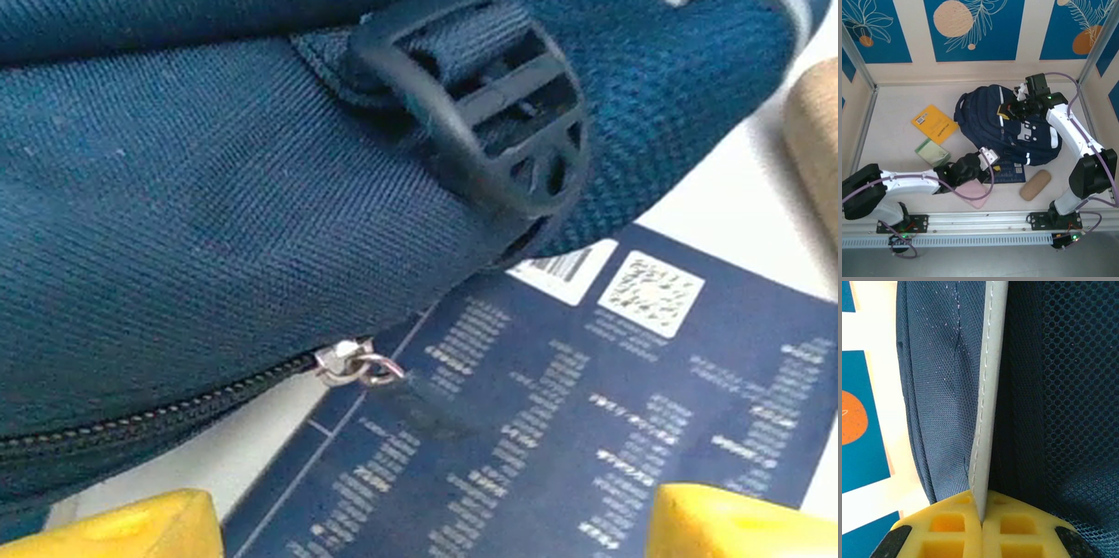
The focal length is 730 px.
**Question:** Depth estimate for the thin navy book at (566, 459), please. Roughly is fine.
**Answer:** 20 centimeters

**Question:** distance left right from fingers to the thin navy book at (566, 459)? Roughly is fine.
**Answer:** Right by 4 centimeters

